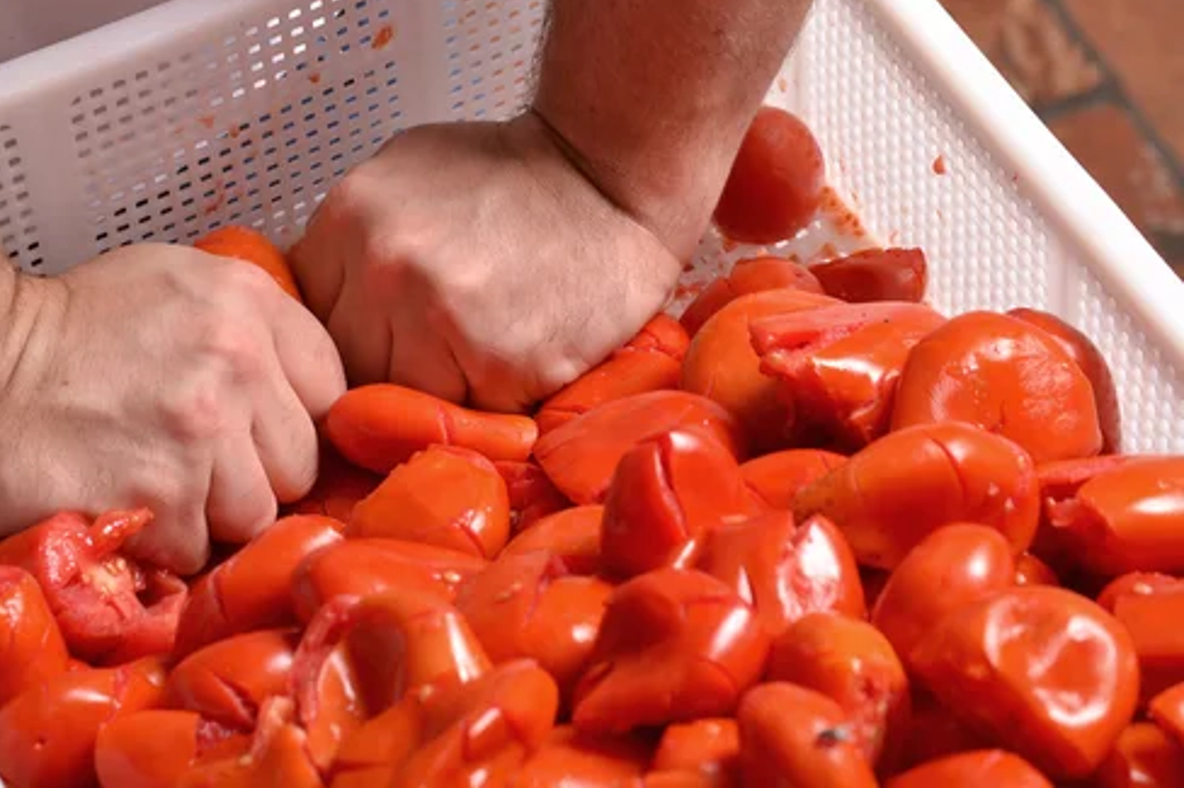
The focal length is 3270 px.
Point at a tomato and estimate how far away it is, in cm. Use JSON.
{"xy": [928, 490], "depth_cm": 91.7}
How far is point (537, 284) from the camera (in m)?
1.044
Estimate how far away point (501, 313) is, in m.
1.039
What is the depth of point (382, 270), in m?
1.044
